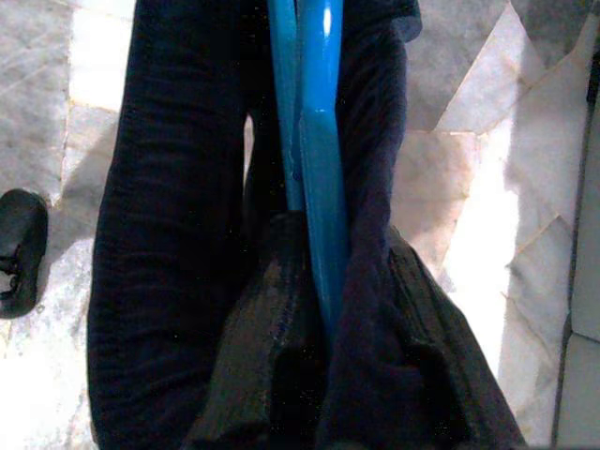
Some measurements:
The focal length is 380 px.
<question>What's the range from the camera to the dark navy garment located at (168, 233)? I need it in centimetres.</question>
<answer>About 11.6 cm.</answer>
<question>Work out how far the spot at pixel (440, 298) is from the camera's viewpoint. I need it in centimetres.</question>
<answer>About 6.7 cm.</answer>
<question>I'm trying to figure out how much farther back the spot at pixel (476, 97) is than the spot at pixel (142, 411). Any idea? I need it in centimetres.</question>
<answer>About 68.3 cm.</answer>
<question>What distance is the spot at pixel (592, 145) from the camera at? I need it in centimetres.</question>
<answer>About 78.7 cm.</answer>
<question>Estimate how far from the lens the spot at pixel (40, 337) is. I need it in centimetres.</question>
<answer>About 58.7 cm.</answer>
